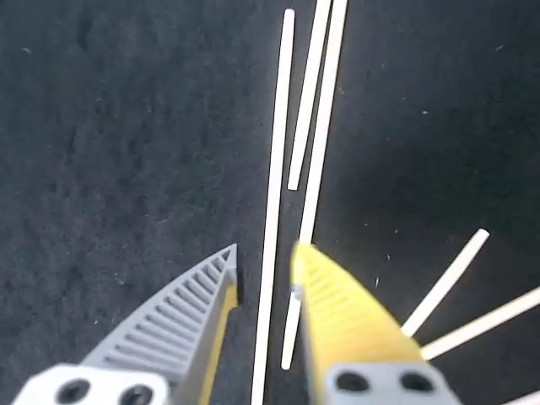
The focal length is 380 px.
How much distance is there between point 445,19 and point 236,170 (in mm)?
118

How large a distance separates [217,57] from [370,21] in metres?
0.07

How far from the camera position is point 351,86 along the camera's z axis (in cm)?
18.0

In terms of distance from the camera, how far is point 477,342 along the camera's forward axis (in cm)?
19.0

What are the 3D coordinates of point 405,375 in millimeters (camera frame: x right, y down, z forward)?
(29, 35, 76)

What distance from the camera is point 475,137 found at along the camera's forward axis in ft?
0.59

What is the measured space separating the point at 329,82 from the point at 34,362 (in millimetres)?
209

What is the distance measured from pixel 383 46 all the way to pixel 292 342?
149 millimetres

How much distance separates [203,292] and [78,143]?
4.83 inches

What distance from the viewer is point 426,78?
0.584ft

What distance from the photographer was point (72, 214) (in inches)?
7.61

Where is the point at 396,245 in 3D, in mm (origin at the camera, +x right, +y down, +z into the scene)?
(66, 23, 187)

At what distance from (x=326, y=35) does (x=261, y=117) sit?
0.05 metres

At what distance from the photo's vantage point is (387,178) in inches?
7.21

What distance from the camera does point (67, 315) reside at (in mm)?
199

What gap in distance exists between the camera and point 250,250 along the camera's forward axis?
0.627 feet

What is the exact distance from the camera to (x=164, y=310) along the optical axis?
0.10m

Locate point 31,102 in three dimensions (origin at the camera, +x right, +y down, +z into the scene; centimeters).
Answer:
(-11.2, -4.6, 18.8)
